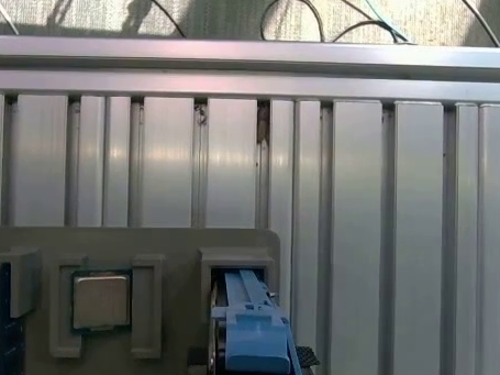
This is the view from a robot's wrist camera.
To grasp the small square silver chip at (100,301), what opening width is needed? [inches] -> Probably around 1.3 in.
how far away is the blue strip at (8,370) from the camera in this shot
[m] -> About 0.246 m.
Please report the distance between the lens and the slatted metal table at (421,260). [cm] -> I'd say 27.8 cm.
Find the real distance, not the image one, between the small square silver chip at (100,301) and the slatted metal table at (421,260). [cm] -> 20.1 cm or so.
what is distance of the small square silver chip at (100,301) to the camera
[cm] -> I'd estimate 25.4 cm.
